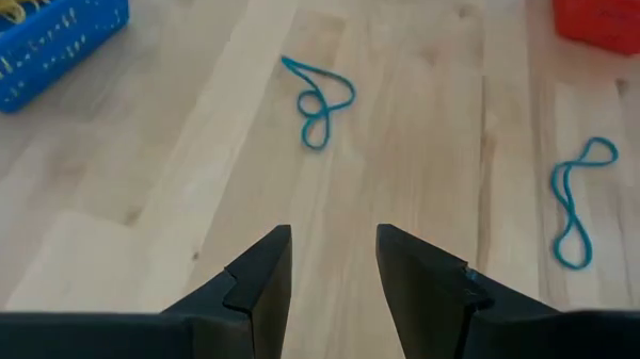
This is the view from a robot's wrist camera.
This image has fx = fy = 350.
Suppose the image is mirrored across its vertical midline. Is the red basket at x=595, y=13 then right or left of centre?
left

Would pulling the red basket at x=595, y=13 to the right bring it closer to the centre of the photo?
no

